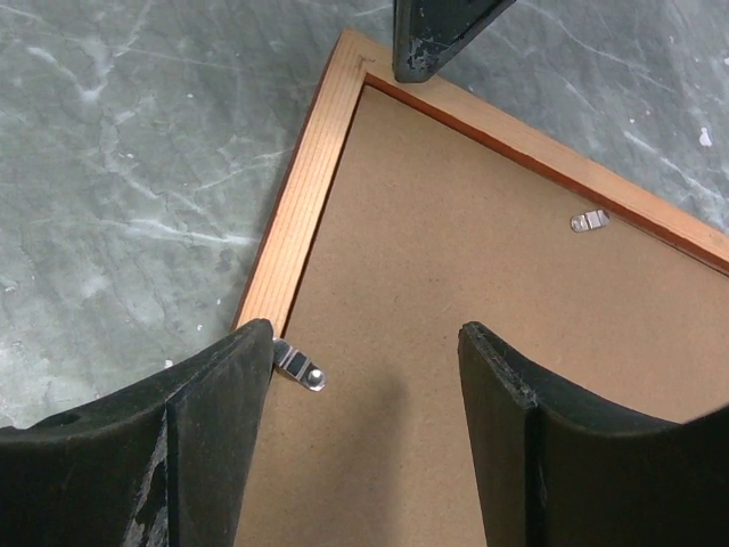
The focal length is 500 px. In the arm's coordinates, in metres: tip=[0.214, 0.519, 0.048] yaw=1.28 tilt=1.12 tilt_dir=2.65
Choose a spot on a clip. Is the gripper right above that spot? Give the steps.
Clip: at (299, 365)
Where the gripper would land: (343, 339)
Gap right in the picture ≈ -0.016 m
Gap up in the picture ≈ -0.010 m
Picture right, in the arm's axes = (cos(yaw), sin(yaw)) = (cos(1.28), sin(1.28)) = (0.287, 0.958)
Picture up, in the arm's axes = (-sin(yaw), cos(yaw)) = (-0.958, 0.287)
Move = gap right * picture right + gap up * picture up = -0.016 * (0.287, 0.958) + (-0.010) * (-0.958, 0.287) = (0.005, -0.018) m
Target = tip + move = (0.214, 0.519) + (0.005, -0.018) = (0.219, 0.501) m
Length of the move = sqrt(0.005^2 + (-0.018)^2) = 0.019 m
Lined up (within 0.02 m)? 0.019 < 0.02, so yes
